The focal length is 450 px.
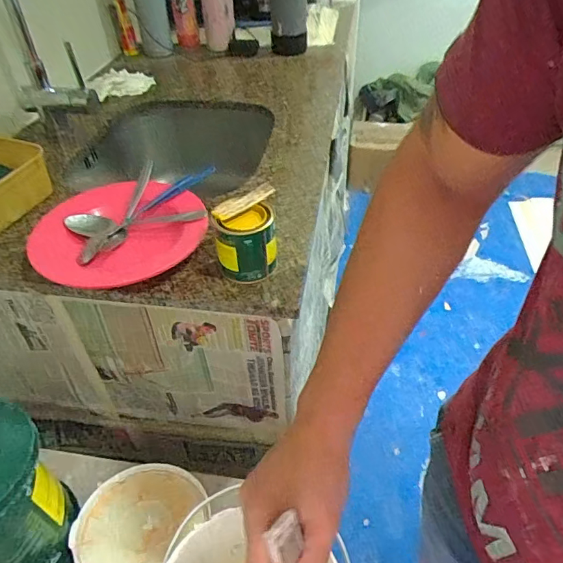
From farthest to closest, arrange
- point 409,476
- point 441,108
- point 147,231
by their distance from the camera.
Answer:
point 409,476, point 147,231, point 441,108

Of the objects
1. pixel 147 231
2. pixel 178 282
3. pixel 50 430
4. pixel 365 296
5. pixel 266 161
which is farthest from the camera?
pixel 50 430

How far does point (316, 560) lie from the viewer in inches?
14.25

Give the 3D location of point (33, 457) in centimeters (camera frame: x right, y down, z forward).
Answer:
(-27.8, 19.7, 50.6)

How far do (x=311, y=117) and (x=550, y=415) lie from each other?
785 millimetres

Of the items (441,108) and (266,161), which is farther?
(266,161)

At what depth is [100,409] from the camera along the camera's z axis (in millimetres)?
806

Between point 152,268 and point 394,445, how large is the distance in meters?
1.114

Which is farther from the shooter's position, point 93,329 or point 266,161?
point 266,161

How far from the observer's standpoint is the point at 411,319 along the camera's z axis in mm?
390

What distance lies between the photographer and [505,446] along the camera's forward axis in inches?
10.87

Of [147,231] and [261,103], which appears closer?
[147,231]

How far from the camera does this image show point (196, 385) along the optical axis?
2.302 feet

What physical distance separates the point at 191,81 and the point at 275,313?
80.2 cm

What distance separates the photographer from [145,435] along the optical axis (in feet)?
2.731

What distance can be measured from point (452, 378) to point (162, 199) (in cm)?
129.5

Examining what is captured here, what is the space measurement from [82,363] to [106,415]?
0.494 feet

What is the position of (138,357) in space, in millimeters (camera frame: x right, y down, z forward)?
(-212, 112, 667)

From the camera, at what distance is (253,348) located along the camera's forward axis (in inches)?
24.05

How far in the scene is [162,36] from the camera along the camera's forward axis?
123.9cm

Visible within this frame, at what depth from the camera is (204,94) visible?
3.370 feet

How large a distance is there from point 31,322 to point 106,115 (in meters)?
0.496

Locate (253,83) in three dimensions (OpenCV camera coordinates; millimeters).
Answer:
(-67, -469, 1069)
